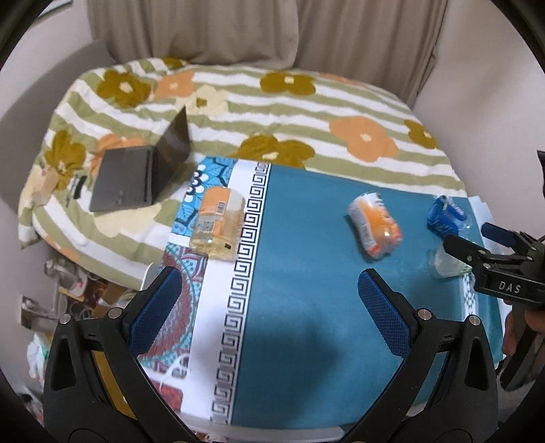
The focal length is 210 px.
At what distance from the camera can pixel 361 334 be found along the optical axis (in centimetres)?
22.6

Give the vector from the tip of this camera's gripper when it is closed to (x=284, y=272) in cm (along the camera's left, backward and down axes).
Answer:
(-1.9, -13.9, 4.9)

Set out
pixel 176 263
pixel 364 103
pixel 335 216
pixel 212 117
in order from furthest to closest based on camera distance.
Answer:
pixel 364 103
pixel 212 117
pixel 335 216
pixel 176 263

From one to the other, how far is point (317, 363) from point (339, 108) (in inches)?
35.49

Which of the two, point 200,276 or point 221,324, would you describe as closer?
point 221,324

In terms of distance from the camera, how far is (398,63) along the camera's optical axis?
947mm

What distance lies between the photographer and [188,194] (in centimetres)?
31.7

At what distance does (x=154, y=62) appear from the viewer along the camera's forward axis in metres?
0.887

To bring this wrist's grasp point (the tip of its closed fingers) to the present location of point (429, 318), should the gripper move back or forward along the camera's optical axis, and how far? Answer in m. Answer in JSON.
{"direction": "back", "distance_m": 0.071}

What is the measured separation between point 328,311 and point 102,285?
0.794 m

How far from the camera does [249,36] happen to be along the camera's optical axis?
881 millimetres

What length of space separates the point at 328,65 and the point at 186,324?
4.671 ft

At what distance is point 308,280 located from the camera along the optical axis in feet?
0.869

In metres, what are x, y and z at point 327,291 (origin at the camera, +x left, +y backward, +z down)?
(-0.076, -0.259, 0.110)

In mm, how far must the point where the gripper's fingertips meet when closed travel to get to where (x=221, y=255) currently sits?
143

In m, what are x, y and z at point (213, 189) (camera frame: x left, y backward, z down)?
(0.073, -0.260, -0.025)

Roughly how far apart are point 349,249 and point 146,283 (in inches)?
11.06

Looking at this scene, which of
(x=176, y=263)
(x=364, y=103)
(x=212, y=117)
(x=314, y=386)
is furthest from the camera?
(x=364, y=103)

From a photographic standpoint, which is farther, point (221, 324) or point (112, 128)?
point (112, 128)

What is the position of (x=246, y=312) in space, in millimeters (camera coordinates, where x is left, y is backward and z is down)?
(30, -238, 128)

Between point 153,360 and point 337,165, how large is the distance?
0.670 m

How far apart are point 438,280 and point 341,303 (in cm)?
20.3

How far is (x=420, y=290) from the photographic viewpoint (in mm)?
259

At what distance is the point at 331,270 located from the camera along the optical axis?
0.274m

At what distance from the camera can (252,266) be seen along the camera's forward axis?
0.270 m

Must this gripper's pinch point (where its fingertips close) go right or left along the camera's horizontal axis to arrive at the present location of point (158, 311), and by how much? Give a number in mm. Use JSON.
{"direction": "left", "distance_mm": 51}
